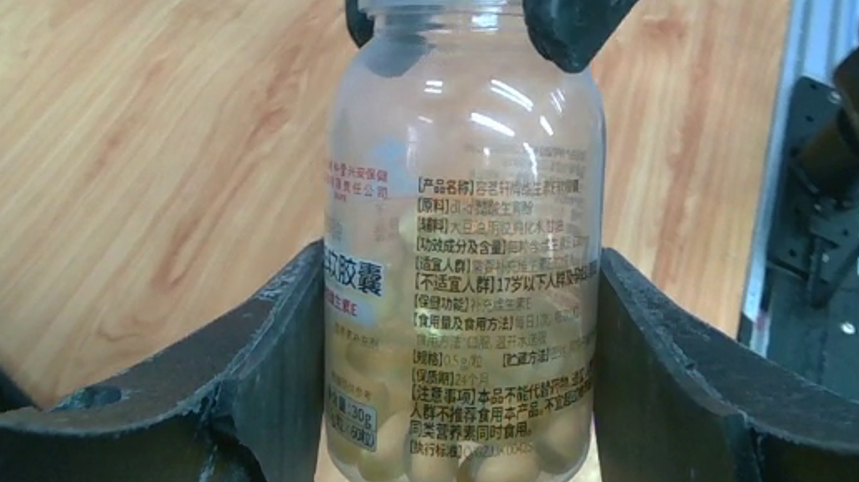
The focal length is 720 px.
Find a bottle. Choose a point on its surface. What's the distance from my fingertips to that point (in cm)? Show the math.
Where the fingertips would meet: pixel (464, 259), depth ≈ 14.9 cm
Bottle: pixel (466, 135), depth ≈ 10.8 cm
Ahead = object depth - fingertip depth = 10.8 - 14.9 = -4.1 cm
Right of the fingertips ≈ 0.1 cm
Down from the fingertips ≈ -2.3 cm
Straight-line distance = √(ahead² + right² + down²) = √((-4.1)² + 0.1² + (-2.3)²) = 4.7 cm
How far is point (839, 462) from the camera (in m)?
0.050
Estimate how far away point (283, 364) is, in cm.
9.8
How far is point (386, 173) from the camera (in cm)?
11.0
